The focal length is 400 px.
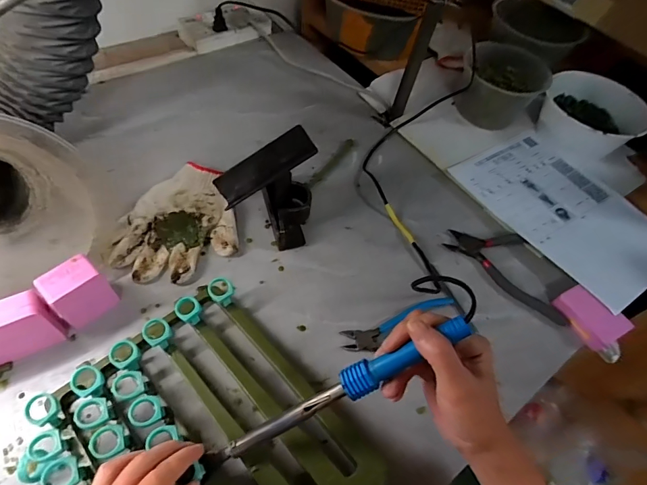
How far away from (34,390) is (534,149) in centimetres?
81.5

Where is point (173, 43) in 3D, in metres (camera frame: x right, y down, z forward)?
(-0.316, -0.420, 0.845)

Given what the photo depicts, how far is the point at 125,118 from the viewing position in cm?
68.4

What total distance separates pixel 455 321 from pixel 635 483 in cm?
70.3

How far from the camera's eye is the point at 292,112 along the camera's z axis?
0.71m

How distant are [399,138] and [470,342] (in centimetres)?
46.1

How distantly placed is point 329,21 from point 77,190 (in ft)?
2.13

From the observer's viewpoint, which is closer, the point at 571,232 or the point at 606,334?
the point at 606,334

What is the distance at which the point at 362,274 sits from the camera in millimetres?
526

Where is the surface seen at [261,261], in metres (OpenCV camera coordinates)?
(-0.082, 0.024, 0.527)

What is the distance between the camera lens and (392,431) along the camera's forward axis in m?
0.41

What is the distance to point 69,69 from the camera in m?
0.52

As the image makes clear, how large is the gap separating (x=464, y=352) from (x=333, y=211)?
31.3 centimetres

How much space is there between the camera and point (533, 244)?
57.0cm

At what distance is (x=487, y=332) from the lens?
50.7 cm

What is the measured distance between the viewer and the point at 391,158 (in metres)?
0.66

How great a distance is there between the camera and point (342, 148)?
665mm

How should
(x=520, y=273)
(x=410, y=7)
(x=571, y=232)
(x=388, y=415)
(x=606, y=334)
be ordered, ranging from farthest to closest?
(x=410, y=7) > (x=571, y=232) > (x=520, y=273) > (x=606, y=334) > (x=388, y=415)

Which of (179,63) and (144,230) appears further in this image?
(179,63)

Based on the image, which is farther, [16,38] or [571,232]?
[571,232]

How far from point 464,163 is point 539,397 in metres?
0.50

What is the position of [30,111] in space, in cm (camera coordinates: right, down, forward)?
(-39.4, -17.7, 53.7)

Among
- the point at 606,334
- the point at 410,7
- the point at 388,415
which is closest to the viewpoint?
the point at 388,415
